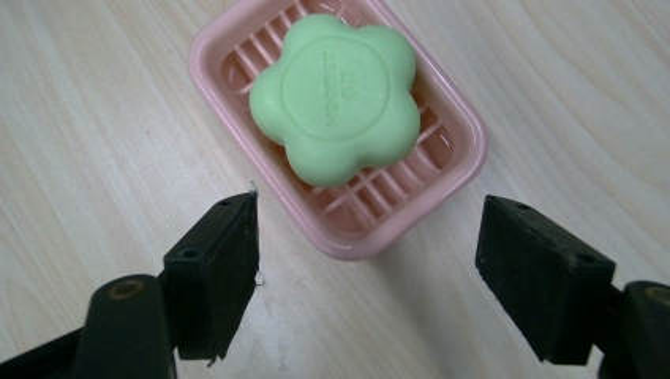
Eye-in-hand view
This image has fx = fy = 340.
Comparing the spot at pixel column 293, row 144 and the spot at pixel column 667, row 199, the smaller distance from the camera belongs to the spot at pixel column 293, row 144.
Judging by eye, the spot at pixel column 620, row 256 is 156 mm from the camera.
The scene depth at the spot at pixel column 451, row 100 is 139 mm.
